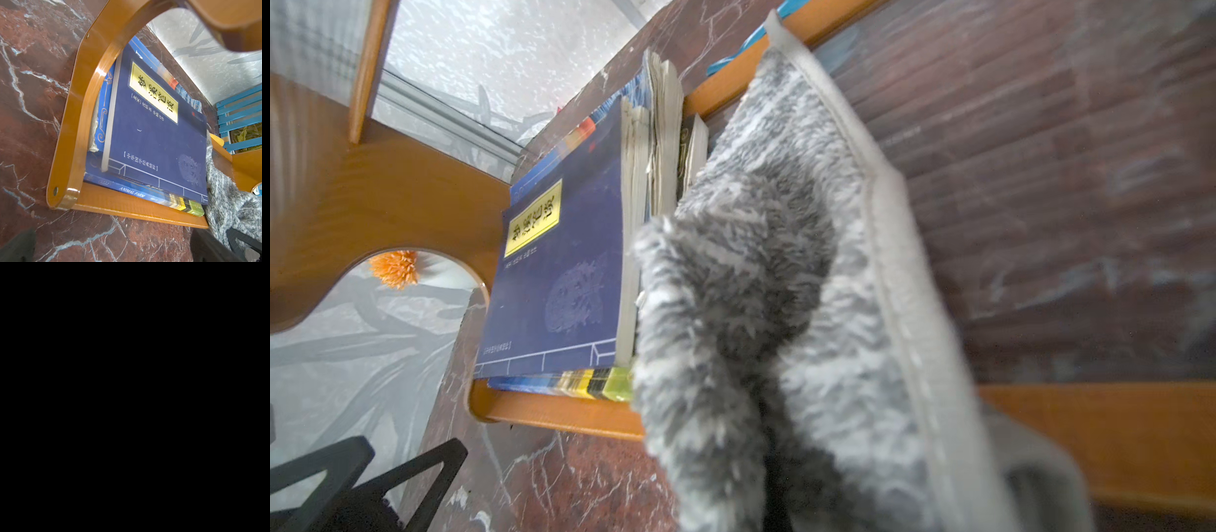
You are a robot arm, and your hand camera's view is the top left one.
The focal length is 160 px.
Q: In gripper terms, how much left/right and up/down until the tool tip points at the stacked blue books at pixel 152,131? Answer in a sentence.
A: You'd go 0.043 m to the right and 0.021 m up.
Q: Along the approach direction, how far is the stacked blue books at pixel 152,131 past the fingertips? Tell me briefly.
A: Roughly 0.101 m.
